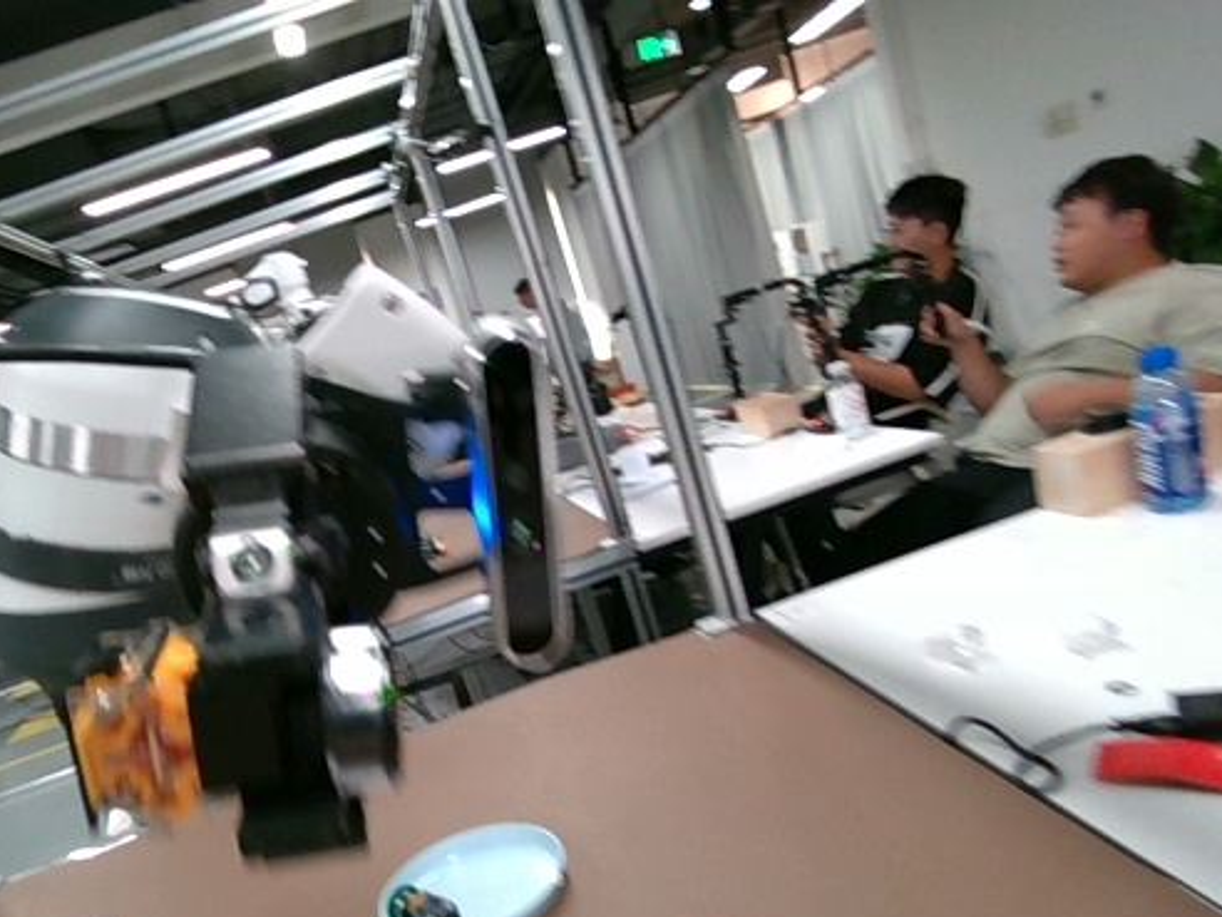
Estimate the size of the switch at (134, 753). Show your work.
Physical size ~ 4.7 cm
Edges: (131, 646), (137, 812)
Size in pixels = sqrt((137 - 131)**2 + (812 - 646)**2) = 166 px
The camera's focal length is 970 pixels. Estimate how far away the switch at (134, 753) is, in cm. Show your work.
Distance from the camera = focal length * physical size / size in pixels = 970 * 4.7 / 166 = 27.5 cm
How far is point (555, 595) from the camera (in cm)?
32.9
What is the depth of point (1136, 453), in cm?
130.0
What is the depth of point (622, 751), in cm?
112.0
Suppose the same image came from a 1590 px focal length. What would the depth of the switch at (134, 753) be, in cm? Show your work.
Distance from the camera = focal length * physical size / size in pixels = 1590 * 4.7 / 166 = 45.0 cm
